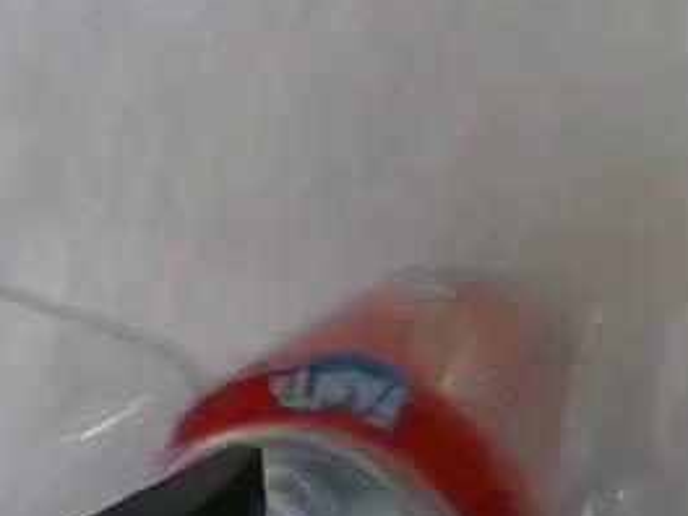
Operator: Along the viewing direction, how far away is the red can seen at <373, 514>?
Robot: around 11.1 cm
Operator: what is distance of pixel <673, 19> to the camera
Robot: around 20.1 cm
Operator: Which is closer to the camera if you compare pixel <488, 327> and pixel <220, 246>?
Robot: pixel <488, 327>
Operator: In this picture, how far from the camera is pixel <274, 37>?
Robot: around 23.2 cm
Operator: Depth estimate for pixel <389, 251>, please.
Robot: around 23.2 cm
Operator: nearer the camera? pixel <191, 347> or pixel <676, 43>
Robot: pixel <676, 43>
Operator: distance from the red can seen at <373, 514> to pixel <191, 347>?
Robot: around 15.2 cm
